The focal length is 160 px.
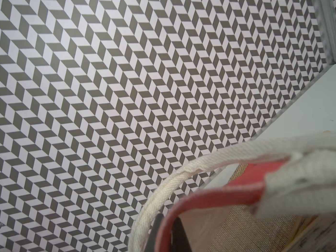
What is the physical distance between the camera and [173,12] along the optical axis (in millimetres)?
405

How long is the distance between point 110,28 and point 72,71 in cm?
12.8

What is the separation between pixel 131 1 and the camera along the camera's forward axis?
0.368 metres

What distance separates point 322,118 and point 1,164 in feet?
2.672

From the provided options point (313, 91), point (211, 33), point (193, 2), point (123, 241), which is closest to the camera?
point (193, 2)

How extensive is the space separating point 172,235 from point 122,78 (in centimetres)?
37.6

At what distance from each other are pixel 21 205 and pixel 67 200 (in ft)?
0.342

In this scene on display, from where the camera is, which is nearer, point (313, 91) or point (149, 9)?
point (149, 9)

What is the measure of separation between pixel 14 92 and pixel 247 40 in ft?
2.000

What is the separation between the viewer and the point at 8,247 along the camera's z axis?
1.250 feet

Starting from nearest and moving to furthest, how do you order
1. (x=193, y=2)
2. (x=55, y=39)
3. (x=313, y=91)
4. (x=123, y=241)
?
(x=55, y=39) < (x=193, y=2) < (x=123, y=241) < (x=313, y=91)

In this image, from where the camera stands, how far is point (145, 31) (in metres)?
0.393

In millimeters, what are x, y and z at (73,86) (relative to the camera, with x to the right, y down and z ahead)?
(-220, -85, 363)

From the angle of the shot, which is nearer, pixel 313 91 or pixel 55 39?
pixel 55 39

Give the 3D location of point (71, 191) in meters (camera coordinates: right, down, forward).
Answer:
(-0.256, 0.164, 0.408)

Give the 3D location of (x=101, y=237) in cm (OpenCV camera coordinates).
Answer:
(-20.0, 31.2, 46.1)

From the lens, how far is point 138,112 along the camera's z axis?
428mm

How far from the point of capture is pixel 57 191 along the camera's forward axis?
0.396 m

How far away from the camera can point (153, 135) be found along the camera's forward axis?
0.455 metres

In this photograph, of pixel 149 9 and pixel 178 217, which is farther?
pixel 149 9

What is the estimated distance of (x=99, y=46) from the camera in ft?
1.195

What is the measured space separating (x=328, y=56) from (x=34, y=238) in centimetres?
107.0

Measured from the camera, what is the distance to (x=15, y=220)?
0.376 meters
